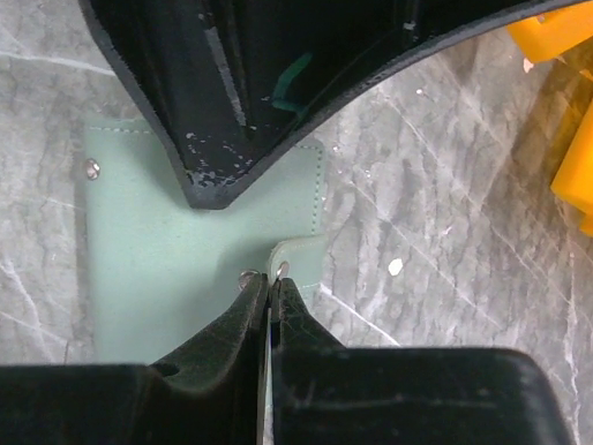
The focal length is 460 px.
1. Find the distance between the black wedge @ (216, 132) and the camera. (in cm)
12.0 centimeters
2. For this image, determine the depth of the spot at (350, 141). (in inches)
7.2 inches
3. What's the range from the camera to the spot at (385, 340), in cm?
20.9 centimeters
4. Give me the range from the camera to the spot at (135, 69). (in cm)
10.0 centimeters
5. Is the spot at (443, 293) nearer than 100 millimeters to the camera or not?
No
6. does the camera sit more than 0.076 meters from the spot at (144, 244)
Yes
